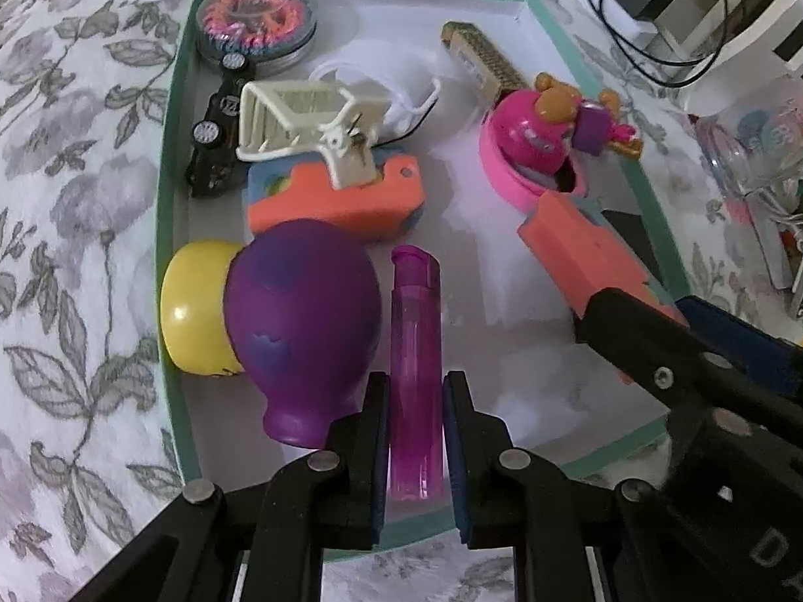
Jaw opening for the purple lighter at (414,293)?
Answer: 1.5 cm
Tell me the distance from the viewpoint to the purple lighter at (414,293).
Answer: 12.8 cm
